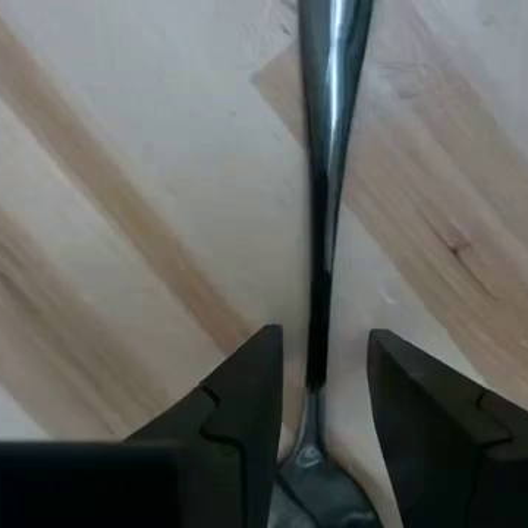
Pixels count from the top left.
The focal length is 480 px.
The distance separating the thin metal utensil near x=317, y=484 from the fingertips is 3.3cm.
